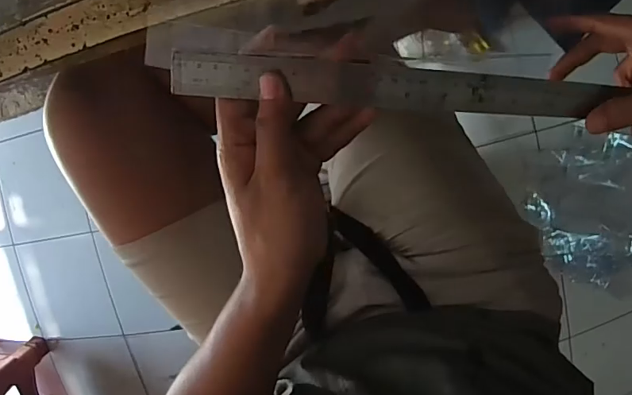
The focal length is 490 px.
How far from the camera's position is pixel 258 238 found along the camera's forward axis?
0.952 ft

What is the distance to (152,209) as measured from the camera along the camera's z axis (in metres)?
0.45

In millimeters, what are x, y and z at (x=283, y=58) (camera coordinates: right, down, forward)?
(-20, -83, 286)

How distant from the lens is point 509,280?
0.46m

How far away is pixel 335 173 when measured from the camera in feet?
1.91

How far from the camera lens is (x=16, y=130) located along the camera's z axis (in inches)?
47.81

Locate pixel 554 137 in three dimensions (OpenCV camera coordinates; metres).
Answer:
(0.606, -0.138, 1.137)

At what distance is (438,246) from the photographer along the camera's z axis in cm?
47.8

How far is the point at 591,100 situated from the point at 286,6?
221mm

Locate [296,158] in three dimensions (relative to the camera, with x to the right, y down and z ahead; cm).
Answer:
(-1.2, -2.4, 30.5)

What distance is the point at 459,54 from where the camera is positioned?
43.92 inches

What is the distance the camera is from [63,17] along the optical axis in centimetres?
28.8

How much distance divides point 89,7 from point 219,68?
0.11 m

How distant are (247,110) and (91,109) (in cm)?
21.2

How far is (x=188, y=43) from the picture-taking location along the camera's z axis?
0.928 ft
